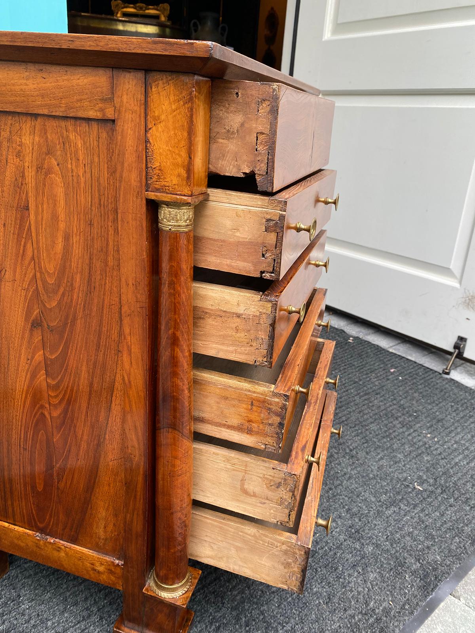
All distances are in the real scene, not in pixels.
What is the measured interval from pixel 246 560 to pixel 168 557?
107 millimetres

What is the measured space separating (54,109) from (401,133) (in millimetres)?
1281

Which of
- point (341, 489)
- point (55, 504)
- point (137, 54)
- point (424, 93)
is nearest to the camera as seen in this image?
point (137, 54)

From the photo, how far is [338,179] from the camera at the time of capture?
1694mm

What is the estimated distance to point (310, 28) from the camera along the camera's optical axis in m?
1.66

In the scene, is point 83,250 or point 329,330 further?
point 329,330

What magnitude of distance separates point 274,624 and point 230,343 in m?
0.45

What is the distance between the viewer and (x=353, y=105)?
5.27 ft

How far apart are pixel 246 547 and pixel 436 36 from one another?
1.40m

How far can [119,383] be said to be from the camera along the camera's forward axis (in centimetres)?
56

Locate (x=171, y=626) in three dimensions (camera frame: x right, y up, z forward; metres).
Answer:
(-0.09, -0.41, 0.64)

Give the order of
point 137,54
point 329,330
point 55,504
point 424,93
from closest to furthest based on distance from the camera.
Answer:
point 137,54 < point 55,504 < point 424,93 < point 329,330

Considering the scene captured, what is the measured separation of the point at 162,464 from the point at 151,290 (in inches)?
8.2

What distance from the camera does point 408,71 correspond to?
1.44 m

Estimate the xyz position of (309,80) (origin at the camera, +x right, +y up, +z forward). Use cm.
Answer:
(25, 82, 170)

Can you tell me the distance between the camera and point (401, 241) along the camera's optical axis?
1.57 metres

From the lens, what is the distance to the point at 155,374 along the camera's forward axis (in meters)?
0.56

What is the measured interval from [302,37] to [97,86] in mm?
1483

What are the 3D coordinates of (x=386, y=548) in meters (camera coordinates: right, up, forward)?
(0.26, -0.41, 0.86)

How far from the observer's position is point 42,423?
62cm

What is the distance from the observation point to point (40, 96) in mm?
479

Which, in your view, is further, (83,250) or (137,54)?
(83,250)

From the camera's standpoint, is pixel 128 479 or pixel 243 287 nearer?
pixel 128 479
